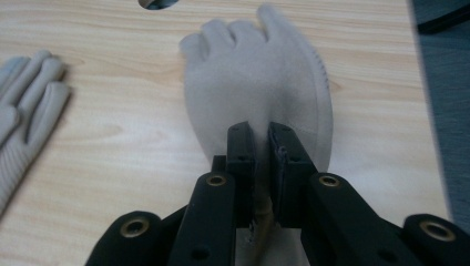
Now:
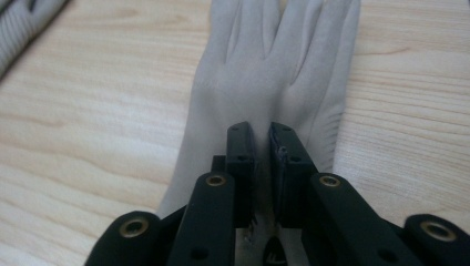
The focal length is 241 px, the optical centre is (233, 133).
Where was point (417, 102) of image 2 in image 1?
hidden
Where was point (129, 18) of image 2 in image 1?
[114, 136]
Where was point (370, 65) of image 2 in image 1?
hidden
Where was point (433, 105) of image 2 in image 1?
hidden
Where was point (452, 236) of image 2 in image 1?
on the gripper
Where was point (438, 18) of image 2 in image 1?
[398, 126]
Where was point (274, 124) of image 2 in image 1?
on the gripper
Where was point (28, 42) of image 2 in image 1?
[25, 169]
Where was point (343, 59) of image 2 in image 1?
hidden
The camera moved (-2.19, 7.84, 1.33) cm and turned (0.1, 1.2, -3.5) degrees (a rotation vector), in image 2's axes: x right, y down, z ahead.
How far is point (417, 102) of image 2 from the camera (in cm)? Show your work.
In image 1: hidden, so can't triangulate
Depth by eye ≈ 12.8 cm
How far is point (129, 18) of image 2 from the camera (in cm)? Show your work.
In image 1: (114, 136)
Lens distortion: small
Corrected for the turn = (114, 136) rotated by (-0.1, -1.2, 3.5) degrees = (108, 129)
Disparity in y = 129 − 18 = 111 px
Pixels from centre = 129 − 133 = -4 px
Depth = (focal length × move down − pixels from centre × move ahead) / disparity = (241 × 7.84 − (-4) × 1.33) / 111 = (1889.44 − (-5.32)) / 111 = 1894.76 / 111 = 17.1 cm
